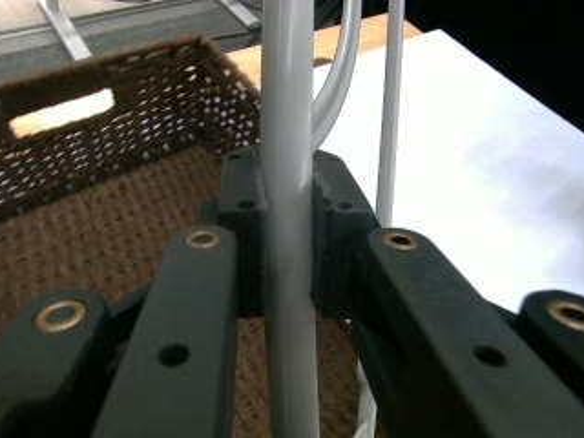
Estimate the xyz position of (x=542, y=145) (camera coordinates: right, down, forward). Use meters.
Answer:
(0.352, -0.104, 0.589)

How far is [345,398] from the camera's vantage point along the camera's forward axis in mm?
309

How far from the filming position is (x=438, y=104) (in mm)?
584

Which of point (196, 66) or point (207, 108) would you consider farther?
point (207, 108)

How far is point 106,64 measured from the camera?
29.9 centimetres

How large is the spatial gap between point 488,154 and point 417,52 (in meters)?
0.229

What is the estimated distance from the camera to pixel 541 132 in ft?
1.990

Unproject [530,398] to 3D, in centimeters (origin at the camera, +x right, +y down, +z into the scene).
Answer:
(2.9, 2.2, 5.0)

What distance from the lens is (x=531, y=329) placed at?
0.067 metres

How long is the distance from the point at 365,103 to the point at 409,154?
9.8 centimetres

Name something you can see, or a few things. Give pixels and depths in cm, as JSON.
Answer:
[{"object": "wicker basket", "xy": [53, 183], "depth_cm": 34.2}]

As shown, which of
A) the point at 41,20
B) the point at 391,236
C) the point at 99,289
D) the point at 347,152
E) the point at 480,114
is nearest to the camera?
the point at 391,236

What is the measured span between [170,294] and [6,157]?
31.9 cm

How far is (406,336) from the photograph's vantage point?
66 mm

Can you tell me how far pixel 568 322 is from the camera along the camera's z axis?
0.067 meters

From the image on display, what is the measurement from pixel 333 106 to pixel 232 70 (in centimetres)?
22.2

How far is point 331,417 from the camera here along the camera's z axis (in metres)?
0.298

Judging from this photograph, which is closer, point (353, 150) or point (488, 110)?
point (353, 150)
